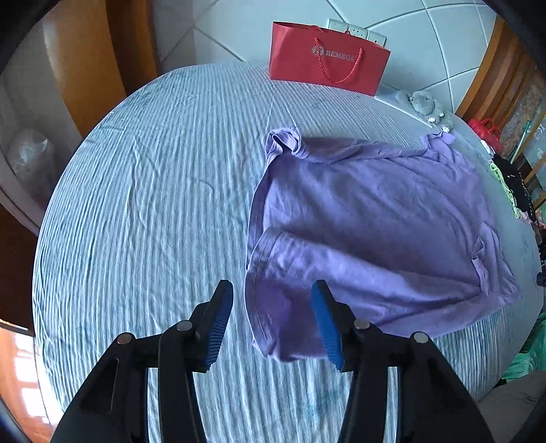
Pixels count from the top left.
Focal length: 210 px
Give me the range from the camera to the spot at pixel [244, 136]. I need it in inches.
About 11.0 in.
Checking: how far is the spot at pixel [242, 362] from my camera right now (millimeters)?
About 152 mm.
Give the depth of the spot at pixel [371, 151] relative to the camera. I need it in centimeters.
About 29.5 cm.
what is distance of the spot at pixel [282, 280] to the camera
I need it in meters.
About 0.187 m.
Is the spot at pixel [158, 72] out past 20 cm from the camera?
Yep.
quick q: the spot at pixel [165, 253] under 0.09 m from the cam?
Nope.
